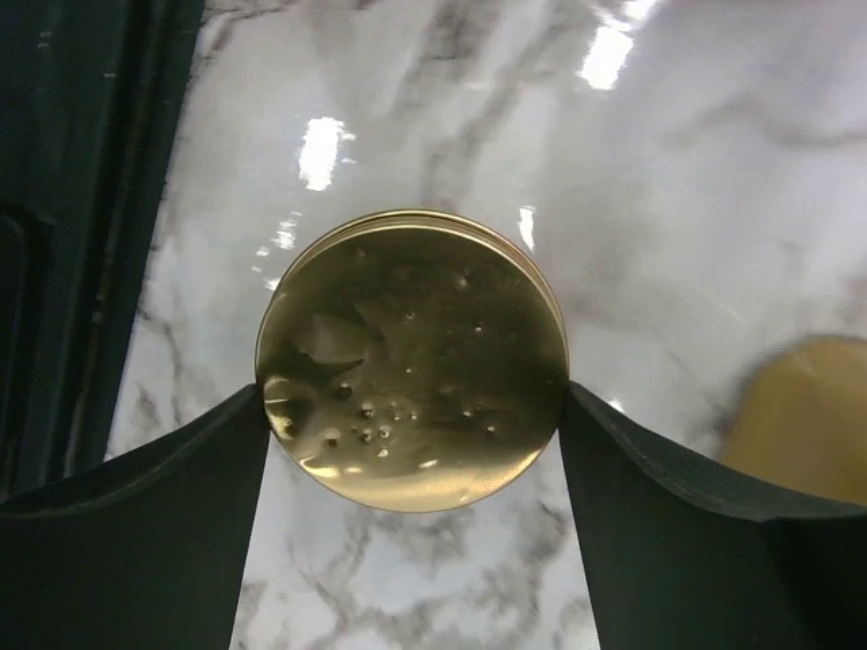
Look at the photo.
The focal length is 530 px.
Depth reading at the gold disc near (413,358)? No need to be exact. -> Approx. 13 centimeters.
The gold disc near (413,358) less wide than 10 centimeters? (yes/no) -> Yes.
